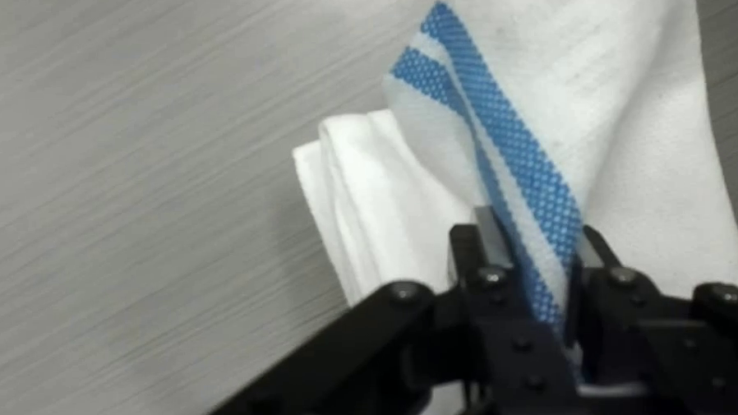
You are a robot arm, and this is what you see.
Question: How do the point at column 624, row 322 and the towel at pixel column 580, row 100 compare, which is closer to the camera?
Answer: The point at column 624, row 322

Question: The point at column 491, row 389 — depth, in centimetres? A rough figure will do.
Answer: 9 centimetres

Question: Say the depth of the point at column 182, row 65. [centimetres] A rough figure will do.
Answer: 25 centimetres

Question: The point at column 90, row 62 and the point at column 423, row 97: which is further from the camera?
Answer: The point at column 90, row 62

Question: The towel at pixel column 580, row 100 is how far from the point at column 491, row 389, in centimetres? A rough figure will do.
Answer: 9 centimetres

